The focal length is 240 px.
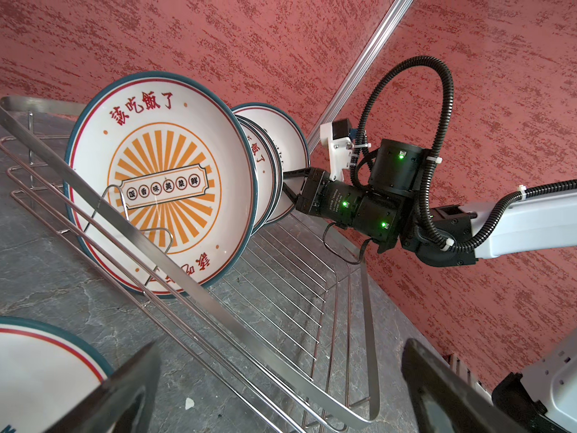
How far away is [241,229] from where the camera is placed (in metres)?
0.231

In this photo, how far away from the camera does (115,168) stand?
25.0cm

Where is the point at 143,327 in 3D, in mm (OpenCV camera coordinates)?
(-149, 106, 245)

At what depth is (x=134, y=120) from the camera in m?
0.241

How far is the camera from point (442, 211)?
0.330m

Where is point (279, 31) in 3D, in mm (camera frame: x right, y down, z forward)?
(-23, -408, 572)

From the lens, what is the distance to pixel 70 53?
382mm

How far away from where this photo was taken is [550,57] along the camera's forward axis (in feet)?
1.895

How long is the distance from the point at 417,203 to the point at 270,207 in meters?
0.190

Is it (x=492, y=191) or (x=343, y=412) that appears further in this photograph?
(x=492, y=191)

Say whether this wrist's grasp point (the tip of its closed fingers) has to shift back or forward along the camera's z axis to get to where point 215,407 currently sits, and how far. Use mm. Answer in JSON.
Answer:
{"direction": "forward", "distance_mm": 138}

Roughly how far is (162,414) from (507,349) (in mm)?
766

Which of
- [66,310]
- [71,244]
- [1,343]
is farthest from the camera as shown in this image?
[71,244]

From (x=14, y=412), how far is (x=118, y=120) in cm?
22.6

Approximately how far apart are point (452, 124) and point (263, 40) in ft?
1.782

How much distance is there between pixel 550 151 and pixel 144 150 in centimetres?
82.0

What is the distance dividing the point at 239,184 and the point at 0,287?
21.7 centimetres

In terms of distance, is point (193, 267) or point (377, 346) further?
point (377, 346)

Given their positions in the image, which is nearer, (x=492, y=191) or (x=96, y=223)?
(x=96, y=223)

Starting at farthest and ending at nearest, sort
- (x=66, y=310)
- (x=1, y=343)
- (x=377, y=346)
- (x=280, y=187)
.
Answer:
(x=377, y=346) → (x=280, y=187) → (x=66, y=310) → (x=1, y=343)

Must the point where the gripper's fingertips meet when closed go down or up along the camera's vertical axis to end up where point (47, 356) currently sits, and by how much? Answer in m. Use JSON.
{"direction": "down", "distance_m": 0.043}

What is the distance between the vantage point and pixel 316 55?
0.685m

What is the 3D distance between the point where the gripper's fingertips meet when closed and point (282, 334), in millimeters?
277

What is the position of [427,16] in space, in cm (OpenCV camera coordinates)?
(40.8, -54.8, 72.3)

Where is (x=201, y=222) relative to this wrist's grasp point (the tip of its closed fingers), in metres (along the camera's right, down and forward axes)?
(-0.086, -0.045, 0.154)

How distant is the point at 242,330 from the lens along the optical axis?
0.178 meters

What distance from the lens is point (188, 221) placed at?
24.9cm
